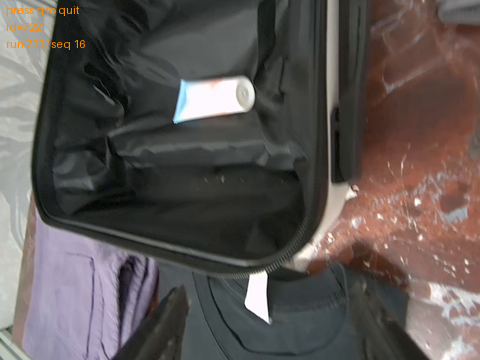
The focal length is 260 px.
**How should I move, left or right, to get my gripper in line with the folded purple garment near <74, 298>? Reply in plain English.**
To bring the tool in line with the folded purple garment near <74, 298>, nudge it left.

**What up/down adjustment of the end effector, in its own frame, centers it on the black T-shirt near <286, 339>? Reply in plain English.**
In the eye-in-hand camera, the up/down gap between the gripper's aim and the black T-shirt near <286, 339> is 0.139m down.

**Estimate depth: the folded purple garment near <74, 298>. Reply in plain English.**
Seen from the camera, the folded purple garment near <74, 298> lies at a depth of 0.394m.

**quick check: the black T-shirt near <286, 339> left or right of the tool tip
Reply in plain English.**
Horizontally, the black T-shirt near <286, 339> is offset from the gripper to the right.

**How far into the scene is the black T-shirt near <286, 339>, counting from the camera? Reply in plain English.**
Seen from the camera, the black T-shirt near <286, 339> lies at a depth of 0.216m.

